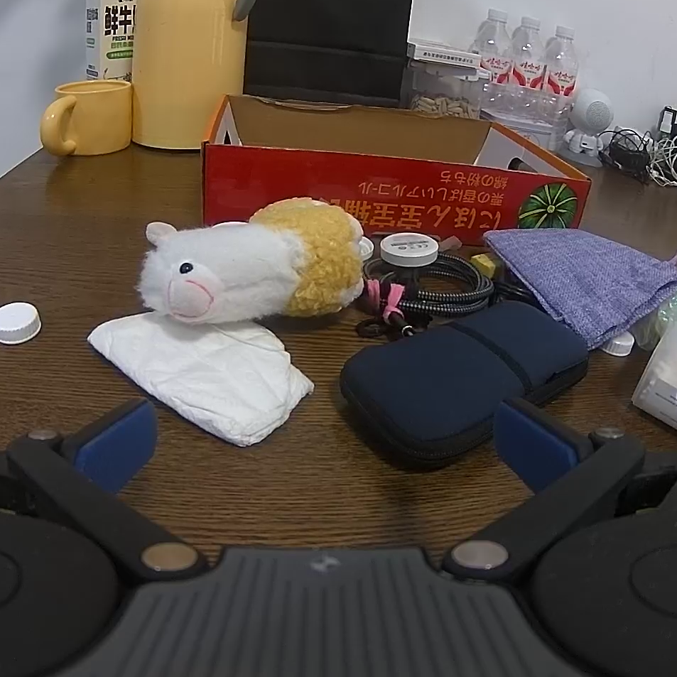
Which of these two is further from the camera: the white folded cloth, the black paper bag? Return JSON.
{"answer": "black paper bag"}
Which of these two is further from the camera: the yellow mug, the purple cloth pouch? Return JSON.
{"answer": "yellow mug"}
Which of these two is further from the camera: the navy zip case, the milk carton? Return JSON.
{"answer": "milk carton"}
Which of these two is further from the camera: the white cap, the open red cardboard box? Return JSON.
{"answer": "open red cardboard box"}
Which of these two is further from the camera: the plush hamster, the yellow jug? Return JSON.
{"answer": "yellow jug"}
